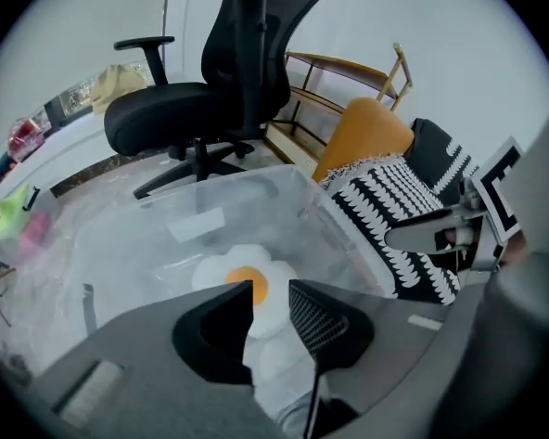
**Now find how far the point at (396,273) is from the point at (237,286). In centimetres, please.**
34.1 centimeters

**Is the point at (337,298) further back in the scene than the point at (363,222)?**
No

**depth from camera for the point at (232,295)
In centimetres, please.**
7.3 centimeters

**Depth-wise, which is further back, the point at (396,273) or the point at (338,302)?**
The point at (396,273)

